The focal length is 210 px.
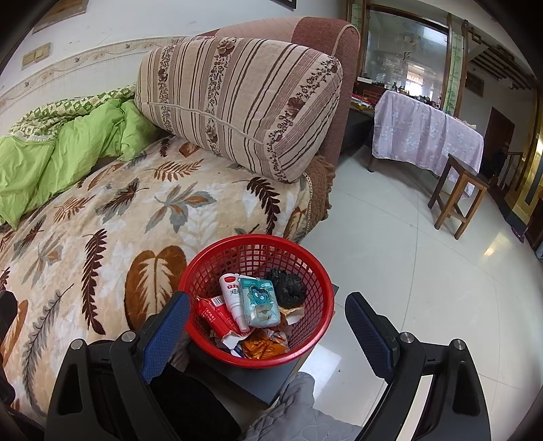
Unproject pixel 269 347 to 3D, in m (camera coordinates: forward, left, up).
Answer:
(0.302, -0.003, -0.183)

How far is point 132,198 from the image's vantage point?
0.424m

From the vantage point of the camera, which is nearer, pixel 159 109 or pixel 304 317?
pixel 304 317

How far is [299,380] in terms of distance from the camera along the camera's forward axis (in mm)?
306

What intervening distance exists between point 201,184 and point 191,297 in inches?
11.38

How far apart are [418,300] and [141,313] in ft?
3.240

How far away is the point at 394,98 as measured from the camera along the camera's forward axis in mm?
1134

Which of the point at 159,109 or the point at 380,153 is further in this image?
the point at 380,153

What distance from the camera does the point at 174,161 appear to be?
0.578m

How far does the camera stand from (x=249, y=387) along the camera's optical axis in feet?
1.002

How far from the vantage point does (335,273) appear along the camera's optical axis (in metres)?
0.829

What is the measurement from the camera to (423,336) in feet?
1.931

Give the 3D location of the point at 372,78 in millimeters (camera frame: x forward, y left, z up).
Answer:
(2026, -1468, 2178)

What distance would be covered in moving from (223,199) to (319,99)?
0.283 m

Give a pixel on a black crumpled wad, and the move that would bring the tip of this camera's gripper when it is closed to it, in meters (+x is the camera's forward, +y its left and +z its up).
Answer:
[288, 287], offset (0.188, -0.032, -0.046)

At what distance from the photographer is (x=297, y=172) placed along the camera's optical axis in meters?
0.454

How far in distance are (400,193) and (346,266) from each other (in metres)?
1.007

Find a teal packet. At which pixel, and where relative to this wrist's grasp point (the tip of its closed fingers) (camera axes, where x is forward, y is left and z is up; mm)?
(260,300), offset (167, 12, -61)

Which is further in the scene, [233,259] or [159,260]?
[233,259]

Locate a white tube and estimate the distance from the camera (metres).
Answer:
(232, 299), 0.301 metres
